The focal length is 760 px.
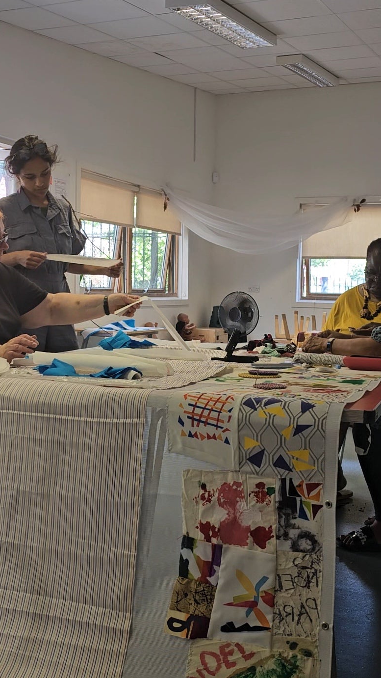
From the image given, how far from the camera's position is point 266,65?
6708mm

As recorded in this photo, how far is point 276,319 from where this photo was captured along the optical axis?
775 centimetres

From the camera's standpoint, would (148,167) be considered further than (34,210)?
Yes

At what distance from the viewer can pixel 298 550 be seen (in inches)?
73.0

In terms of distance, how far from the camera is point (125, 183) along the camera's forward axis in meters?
6.74

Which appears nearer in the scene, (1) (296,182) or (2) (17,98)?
(2) (17,98)

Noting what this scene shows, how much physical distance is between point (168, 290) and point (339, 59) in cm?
275

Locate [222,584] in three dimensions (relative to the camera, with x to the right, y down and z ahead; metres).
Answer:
(0.08, 0.61, 1.90)

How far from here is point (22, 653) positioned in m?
2.09

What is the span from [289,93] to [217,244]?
1.82 m

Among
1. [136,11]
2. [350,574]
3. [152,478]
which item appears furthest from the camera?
[136,11]

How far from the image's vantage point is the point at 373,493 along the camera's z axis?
3215 millimetres

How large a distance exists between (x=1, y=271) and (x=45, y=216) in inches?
37.1

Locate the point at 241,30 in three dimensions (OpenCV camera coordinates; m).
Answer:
(0.38, -2.31, 5.61)

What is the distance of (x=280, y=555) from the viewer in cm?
187

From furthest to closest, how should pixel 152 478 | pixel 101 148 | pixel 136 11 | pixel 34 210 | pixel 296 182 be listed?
pixel 296 182
pixel 101 148
pixel 136 11
pixel 34 210
pixel 152 478

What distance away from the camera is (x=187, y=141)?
7.67 m

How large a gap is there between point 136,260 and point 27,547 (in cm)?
526

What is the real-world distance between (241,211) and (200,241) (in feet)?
1.74

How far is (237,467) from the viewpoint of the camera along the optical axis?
6.27 feet

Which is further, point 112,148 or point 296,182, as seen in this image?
point 296,182

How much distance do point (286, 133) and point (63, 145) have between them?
286 centimetres

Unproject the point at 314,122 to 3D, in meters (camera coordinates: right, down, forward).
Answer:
(1.26, -2.21, 7.65)
